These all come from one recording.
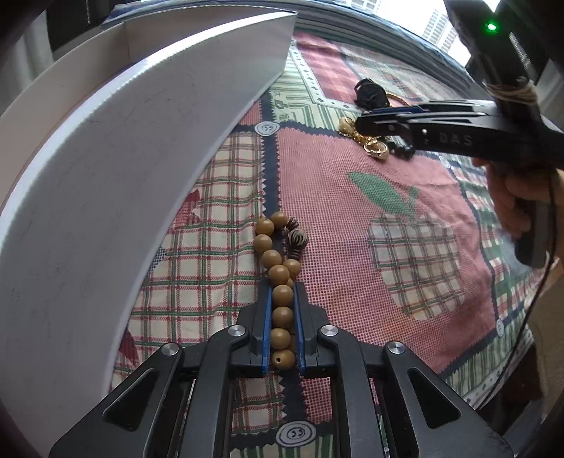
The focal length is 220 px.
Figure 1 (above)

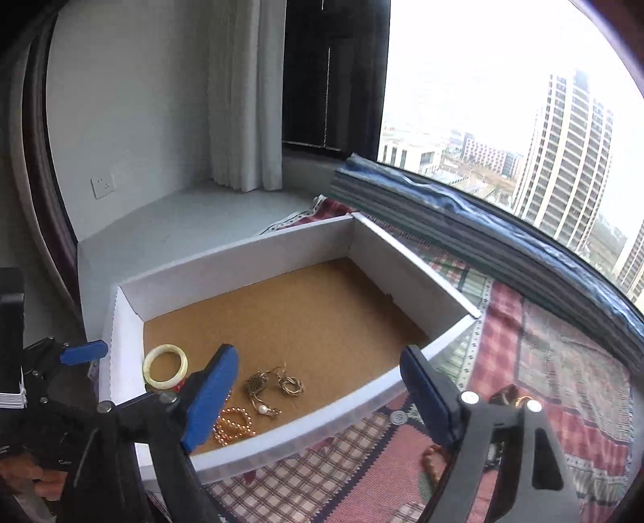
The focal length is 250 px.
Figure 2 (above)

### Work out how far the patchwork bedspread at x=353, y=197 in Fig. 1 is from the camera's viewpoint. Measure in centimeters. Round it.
16

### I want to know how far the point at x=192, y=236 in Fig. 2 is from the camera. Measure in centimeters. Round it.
59

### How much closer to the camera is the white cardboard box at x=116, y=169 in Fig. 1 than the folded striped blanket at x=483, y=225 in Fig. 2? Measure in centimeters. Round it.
42

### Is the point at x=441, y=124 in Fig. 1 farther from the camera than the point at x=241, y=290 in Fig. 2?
nope

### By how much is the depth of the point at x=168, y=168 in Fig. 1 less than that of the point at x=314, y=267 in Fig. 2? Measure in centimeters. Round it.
39

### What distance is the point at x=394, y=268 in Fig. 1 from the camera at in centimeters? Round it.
14

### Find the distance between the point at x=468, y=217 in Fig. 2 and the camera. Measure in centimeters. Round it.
51

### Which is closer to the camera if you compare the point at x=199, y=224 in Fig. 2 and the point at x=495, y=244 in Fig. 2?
point at x=495, y=244 in Fig. 2

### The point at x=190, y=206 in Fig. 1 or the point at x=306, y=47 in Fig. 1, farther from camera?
point at x=306, y=47 in Fig. 1

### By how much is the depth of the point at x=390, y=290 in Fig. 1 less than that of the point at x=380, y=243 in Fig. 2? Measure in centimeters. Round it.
29

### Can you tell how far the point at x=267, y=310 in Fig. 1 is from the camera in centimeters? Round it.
9

